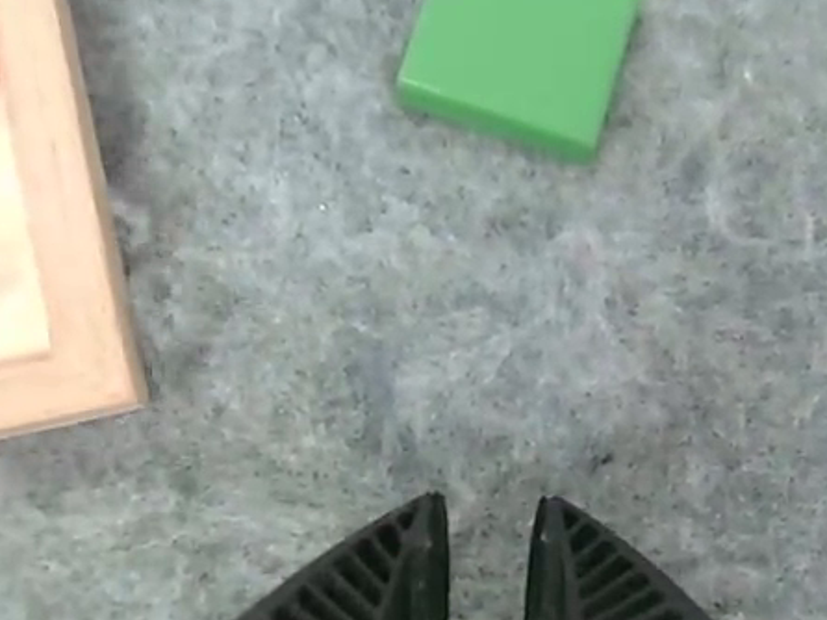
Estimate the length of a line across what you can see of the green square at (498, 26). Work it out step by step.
Real size ≈ 3.5 cm
Edge pixels: (423, 4), (621, 64)
Size in pixels = √((621 − 423)² + (64 − 4)²) = 207 px
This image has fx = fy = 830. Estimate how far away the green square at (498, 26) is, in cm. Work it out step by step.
Distance = focal length × real size ÷ size in pixels = 830 × 3.5 ÷ 207 = 14.0 cm
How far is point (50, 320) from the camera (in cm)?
13.2
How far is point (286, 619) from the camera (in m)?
0.100
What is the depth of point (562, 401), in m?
0.149
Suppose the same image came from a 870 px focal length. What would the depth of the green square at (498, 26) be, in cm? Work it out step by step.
Distance = focal length × real size ÷ size in pixels = 870 × 3.5 ÷ 207 = 14.7 cm
